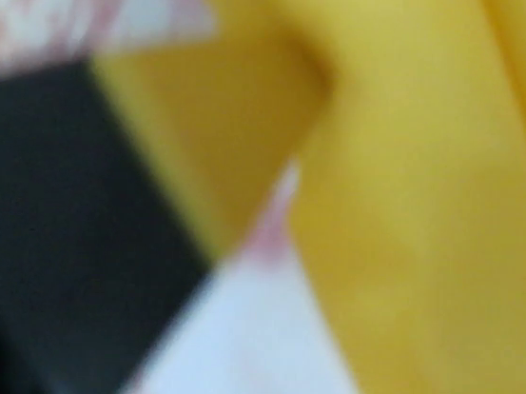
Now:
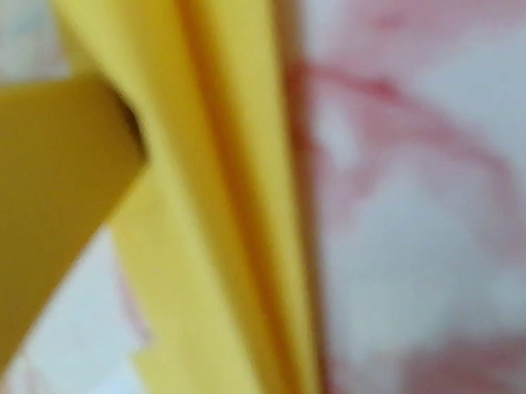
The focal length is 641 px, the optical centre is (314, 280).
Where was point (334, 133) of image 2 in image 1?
out of view
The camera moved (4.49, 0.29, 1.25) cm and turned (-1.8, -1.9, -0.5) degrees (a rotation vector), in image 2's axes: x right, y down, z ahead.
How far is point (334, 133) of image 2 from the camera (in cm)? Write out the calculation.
Same point in image 1: out of view, so can't triangulate
Depth ≈ 6.2 cm
